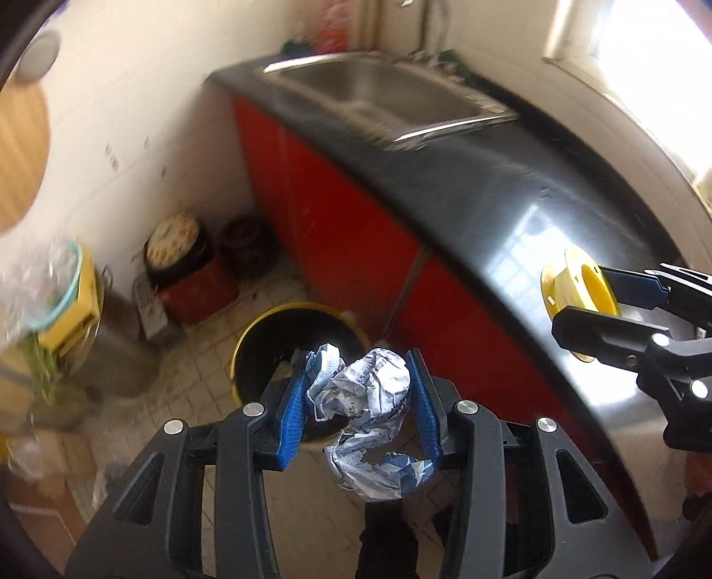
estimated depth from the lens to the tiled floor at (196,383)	86.2 cm
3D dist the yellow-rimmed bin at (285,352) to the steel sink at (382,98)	71.4 cm
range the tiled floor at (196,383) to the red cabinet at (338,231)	80.3 cm
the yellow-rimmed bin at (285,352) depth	60.8 cm
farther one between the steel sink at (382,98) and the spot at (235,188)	The spot at (235,188)
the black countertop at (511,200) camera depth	28.2 cm
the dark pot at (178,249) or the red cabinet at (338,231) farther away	The dark pot
